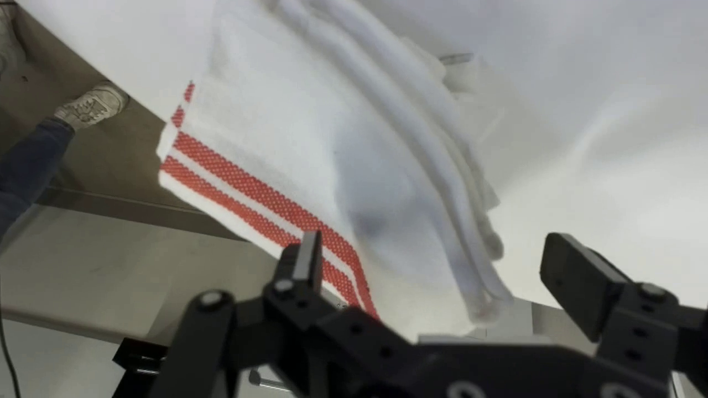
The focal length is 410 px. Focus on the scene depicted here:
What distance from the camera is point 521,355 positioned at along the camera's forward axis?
0.09m

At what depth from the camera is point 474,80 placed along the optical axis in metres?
0.18

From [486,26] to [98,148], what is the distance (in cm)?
166.4

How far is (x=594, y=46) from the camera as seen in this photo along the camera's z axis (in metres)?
0.15

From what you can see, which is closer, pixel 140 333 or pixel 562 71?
pixel 562 71

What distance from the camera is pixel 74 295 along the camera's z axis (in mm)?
1406

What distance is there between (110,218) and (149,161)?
34.6cm

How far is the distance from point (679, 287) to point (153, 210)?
1786mm

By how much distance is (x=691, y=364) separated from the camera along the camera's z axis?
0.12m

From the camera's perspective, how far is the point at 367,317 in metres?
0.10

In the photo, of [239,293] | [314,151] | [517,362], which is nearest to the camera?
[517,362]

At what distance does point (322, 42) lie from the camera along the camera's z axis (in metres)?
0.15

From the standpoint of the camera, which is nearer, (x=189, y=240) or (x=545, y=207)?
(x=545, y=207)

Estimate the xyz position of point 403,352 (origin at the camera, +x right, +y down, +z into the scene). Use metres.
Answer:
(0.010, 0.032, 0.085)

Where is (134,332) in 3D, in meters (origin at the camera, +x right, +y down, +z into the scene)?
(-0.728, 0.438, 1.342)

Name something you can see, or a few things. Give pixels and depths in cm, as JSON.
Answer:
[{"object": "pale shoe", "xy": [95, 105], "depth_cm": 120.1}]

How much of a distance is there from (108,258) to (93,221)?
0.21m

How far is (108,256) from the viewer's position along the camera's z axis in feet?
5.02
